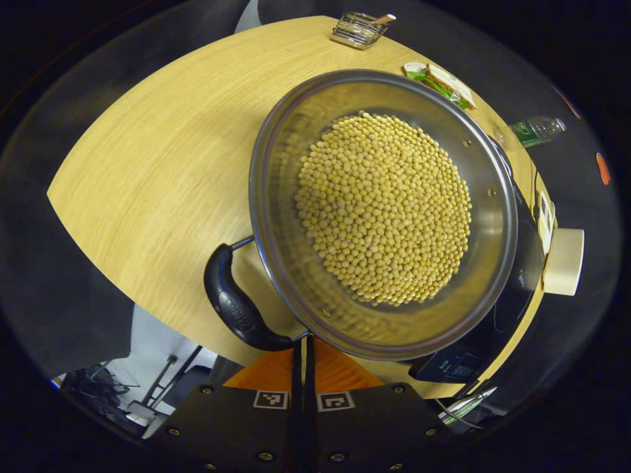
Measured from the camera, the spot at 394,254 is 18.7 cm away.
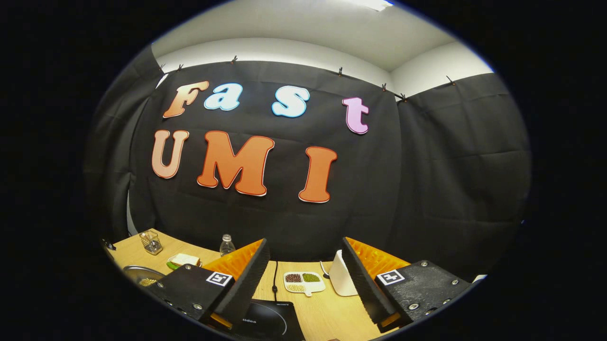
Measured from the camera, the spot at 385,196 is 75.8 cm away.
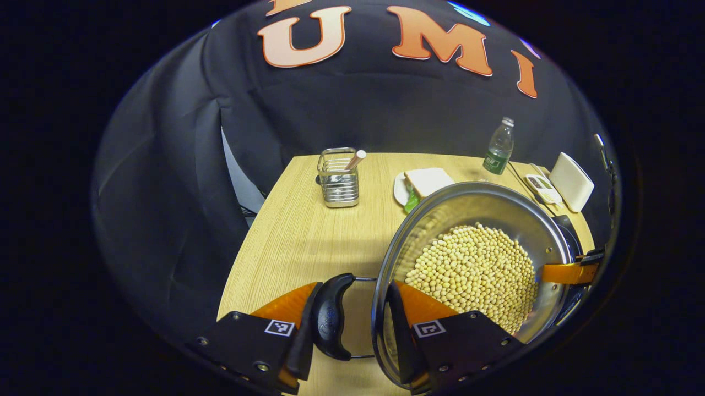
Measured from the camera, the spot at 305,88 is 41.5 cm away.
